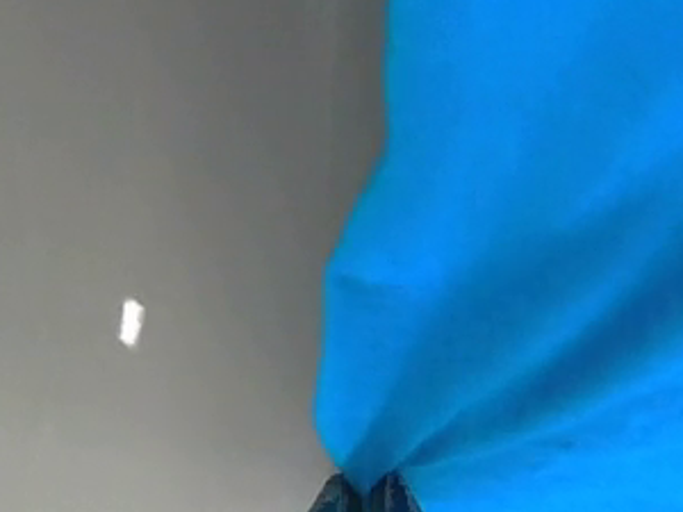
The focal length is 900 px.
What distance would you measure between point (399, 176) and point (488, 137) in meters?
0.01

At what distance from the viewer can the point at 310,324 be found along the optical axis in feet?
0.44

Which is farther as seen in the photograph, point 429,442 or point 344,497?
point 429,442

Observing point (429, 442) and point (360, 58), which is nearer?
point (360, 58)

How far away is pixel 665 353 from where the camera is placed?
0.456ft

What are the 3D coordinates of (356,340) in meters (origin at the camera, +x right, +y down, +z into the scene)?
(0.002, 0.013, 0.136)

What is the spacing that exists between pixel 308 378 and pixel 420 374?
18 millimetres

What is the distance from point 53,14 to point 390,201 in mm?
47

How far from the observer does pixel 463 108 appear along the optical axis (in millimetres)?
119

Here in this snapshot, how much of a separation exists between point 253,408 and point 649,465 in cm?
7.1

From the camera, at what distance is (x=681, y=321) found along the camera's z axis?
13.6 centimetres

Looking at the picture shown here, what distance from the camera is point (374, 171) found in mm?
122

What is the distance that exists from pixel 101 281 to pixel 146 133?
24 mm

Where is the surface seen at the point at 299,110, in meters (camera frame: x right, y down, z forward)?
(-0.005, -0.018, 0.117)

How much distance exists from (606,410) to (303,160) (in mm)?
67

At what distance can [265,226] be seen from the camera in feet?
0.41

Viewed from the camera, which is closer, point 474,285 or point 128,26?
point 128,26

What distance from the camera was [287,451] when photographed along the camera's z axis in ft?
0.48

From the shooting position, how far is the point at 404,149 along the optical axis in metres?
0.12

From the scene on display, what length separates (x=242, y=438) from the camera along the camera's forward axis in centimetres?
14.5

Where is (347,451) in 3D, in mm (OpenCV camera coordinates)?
(1, 33, 148)
